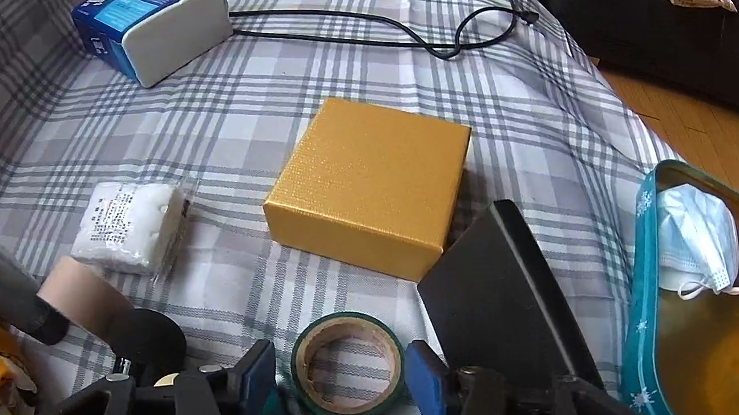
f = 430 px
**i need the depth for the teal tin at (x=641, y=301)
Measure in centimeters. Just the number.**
19.2

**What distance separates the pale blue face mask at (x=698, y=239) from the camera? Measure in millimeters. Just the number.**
201

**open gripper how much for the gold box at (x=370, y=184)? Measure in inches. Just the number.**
3.4

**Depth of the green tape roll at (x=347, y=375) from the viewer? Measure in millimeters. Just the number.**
189

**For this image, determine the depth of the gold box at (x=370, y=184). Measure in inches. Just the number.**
7.9

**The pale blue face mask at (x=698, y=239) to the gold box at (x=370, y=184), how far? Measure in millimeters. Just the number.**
214

